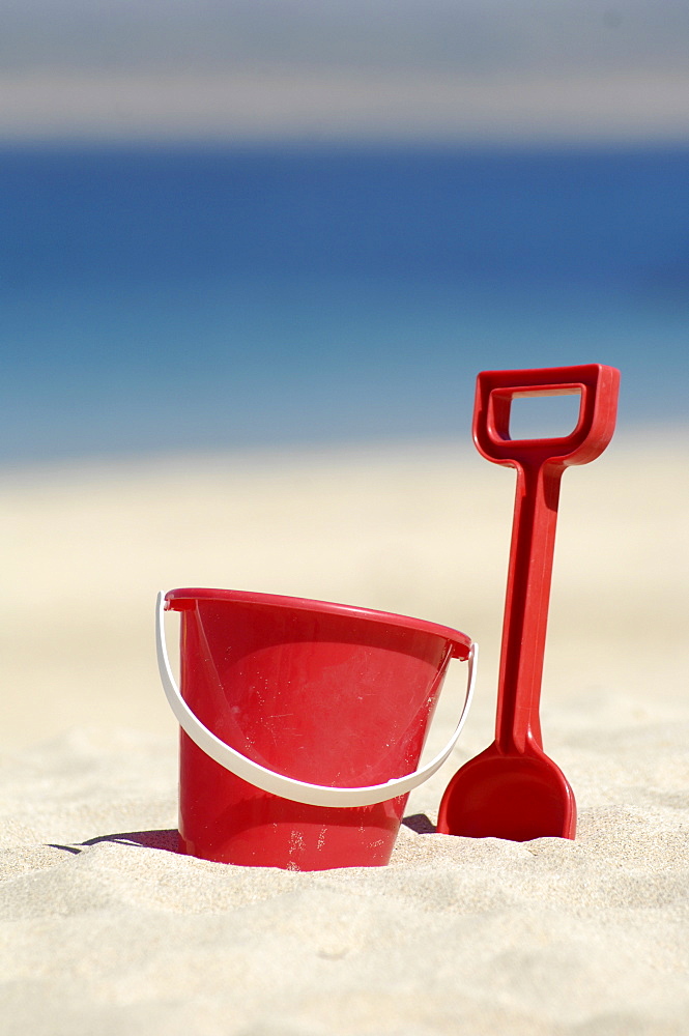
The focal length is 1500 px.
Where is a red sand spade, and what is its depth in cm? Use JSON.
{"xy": [516, 745], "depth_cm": 87.6}
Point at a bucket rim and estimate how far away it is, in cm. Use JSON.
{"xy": [322, 607], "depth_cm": 79.5}
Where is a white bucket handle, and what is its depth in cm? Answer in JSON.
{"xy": [280, 779], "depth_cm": 78.8}
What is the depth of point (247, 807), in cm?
80.9
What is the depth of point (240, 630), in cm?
81.2
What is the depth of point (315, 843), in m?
0.81
